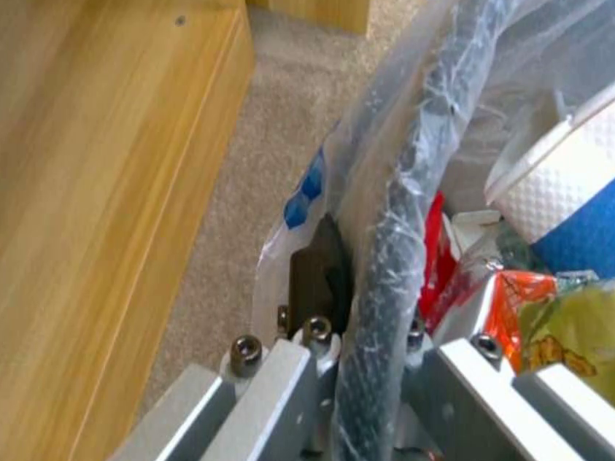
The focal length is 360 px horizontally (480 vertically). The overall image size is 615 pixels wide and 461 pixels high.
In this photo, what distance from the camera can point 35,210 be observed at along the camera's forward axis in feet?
1.204

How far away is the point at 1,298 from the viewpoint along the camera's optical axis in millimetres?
336

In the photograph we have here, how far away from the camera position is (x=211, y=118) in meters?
0.441

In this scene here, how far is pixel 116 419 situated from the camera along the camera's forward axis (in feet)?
1.147

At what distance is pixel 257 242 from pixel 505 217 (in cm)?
33.4

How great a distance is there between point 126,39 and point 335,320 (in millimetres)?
454

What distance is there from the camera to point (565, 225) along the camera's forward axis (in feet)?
0.446

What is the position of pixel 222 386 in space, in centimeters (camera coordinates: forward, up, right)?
(8.3, -2.8, -2.0)

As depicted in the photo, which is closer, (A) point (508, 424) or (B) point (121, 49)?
(A) point (508, 424)

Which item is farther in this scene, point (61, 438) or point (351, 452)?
point (61, 438)

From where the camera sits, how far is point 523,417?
0.236ft

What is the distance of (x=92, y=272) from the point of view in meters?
0.345

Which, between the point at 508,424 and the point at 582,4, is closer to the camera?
the point at 508,424

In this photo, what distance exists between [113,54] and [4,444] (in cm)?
33.2

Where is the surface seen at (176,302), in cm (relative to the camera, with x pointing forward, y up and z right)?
(42.4, -6.5, -15.7)

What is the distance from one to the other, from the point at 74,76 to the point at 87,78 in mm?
17

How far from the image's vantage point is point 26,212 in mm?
367

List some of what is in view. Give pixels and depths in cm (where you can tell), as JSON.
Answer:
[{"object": "red wrapper", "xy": [434, 250]}, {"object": "blue-white carton", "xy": [598, 200], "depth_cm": 13.0}, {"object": "yellow-green packet", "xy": [598, 344]}, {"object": "orange wrapper", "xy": [522, 300]}]
